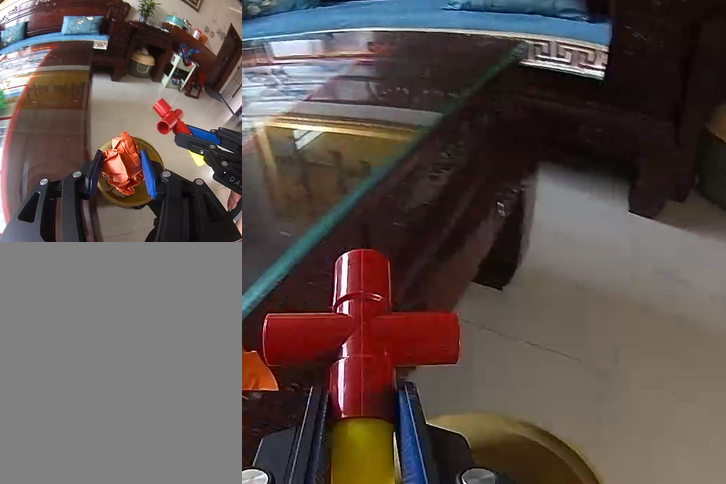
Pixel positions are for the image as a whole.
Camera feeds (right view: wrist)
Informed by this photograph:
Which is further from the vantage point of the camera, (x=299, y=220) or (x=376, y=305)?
(x=299, y=220)

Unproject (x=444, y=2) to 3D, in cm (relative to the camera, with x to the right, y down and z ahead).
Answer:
(-9.0, -93.4, 150.4)

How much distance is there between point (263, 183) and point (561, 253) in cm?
84.2

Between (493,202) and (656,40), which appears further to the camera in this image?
(656,40)

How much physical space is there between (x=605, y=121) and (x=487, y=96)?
0.646 m

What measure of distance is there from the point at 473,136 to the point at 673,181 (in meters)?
0.805

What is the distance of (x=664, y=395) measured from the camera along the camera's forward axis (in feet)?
2.558

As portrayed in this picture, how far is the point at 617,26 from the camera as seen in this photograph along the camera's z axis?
96.2cm

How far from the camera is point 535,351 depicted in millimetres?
842

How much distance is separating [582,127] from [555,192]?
9.25 inches

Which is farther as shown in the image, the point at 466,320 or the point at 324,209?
the point at 466,320

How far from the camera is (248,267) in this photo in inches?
9.37

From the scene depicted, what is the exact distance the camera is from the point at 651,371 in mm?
824

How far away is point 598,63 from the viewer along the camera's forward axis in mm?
1009

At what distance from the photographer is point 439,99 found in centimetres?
44.7

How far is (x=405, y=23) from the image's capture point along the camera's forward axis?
1.183 metres

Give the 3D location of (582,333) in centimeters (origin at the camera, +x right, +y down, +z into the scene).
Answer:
(21.4, 18.3, 88.4)
